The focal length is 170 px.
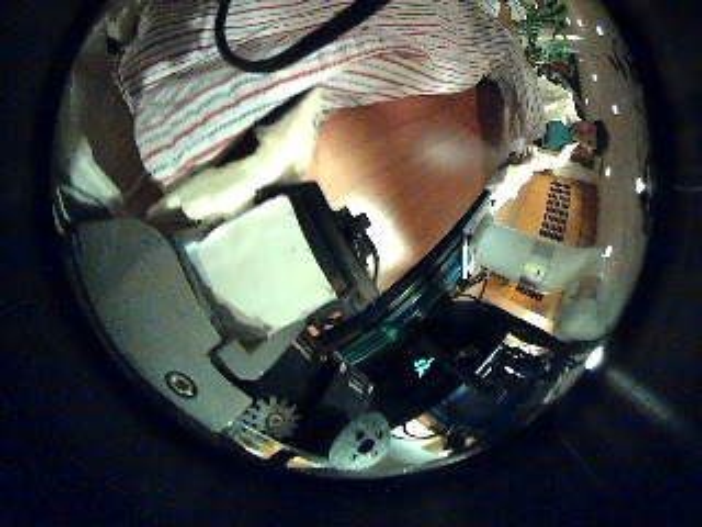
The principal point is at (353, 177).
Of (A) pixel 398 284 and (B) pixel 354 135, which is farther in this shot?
(A) pixel 398 284

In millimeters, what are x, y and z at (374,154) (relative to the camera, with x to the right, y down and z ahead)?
(10, -11, 79)

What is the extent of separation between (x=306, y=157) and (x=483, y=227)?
0.360m

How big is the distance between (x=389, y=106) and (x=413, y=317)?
34.3cm

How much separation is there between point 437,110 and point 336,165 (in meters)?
0.077

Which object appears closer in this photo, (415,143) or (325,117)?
(325,117)

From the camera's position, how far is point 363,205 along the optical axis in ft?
0.264

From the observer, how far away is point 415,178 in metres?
0.094

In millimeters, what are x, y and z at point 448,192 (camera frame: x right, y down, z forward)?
(71, 11, 113)

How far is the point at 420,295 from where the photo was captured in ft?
0.739

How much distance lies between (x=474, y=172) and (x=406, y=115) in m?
0.099

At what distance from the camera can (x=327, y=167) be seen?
69 millimetres

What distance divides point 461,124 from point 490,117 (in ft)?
0.241

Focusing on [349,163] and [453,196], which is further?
[453,196]

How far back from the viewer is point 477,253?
0.850ft

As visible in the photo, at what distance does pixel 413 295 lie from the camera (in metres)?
0.215

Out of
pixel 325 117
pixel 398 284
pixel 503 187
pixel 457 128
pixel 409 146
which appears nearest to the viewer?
pixel 325 117

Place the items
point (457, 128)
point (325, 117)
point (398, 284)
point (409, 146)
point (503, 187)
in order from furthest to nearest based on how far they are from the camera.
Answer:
point (503, 187) → point (398, 284) → point (457, 128) → point (409, 146) → point (325, 117)

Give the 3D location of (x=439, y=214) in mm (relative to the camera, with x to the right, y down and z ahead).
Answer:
(63, 27, 112)

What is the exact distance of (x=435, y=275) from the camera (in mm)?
233

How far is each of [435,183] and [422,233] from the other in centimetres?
3.6

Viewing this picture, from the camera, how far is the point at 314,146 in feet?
0.214

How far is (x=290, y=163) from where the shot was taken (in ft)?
0.198
